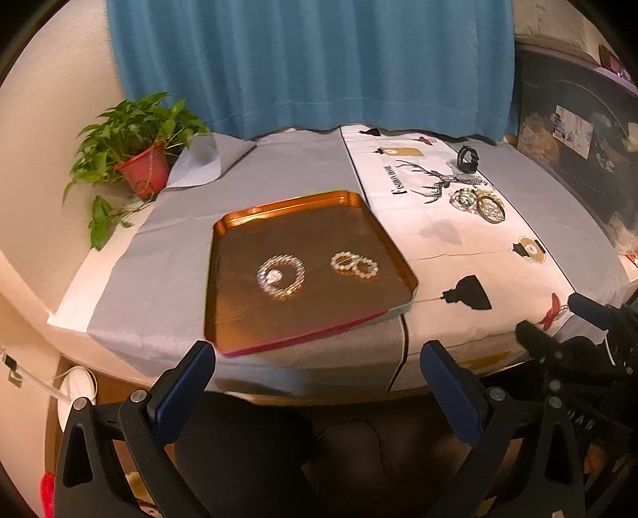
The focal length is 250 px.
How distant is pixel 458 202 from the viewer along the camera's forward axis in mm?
393

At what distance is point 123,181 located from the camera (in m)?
0.55

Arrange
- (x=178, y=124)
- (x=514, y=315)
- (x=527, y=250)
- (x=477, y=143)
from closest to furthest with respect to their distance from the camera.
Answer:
1. (x=514, y=315)
2. (x=527, y=250)
3. (x=178, y=124)
4. (x=477, y=143)

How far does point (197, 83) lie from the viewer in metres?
0.50

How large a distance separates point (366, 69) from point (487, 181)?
460 millimetres

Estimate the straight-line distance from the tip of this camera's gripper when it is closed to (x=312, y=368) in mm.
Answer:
151

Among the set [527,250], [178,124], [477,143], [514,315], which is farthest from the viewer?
[477,143]

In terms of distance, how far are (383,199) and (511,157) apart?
1.959 feet

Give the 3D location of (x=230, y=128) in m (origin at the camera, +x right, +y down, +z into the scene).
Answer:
(-0.271, -0.442, 0.639)

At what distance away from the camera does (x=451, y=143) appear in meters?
0.61

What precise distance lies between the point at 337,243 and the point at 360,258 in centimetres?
4.5

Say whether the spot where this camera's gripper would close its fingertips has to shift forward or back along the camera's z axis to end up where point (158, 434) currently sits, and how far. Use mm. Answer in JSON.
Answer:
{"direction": "back", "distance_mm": 77}

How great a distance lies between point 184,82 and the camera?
0.50 meters

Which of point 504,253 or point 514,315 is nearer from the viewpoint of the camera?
point 514,315

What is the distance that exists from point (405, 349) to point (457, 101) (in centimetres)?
70.0

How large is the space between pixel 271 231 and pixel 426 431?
69.1 cm

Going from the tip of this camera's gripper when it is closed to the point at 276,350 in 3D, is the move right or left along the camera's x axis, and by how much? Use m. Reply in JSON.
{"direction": "left", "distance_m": 0.043}

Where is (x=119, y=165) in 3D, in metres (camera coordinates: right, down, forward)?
(-0.504, -0.269, 0.432)

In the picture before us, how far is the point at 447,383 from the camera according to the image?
3.08 inches

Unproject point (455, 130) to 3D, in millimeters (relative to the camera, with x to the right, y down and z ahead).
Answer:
(415, -424, 567)

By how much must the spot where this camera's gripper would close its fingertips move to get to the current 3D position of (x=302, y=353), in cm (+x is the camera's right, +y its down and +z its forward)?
(-1.6, 5.3, 11.9)

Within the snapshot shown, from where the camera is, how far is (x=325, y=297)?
11.35 inches

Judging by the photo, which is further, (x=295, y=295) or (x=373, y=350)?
(x=295, y=295)

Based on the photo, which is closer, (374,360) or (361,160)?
(374,360)

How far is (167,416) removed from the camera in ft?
0.20

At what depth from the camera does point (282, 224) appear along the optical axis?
0.39 metres

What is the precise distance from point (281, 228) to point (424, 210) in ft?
0.79
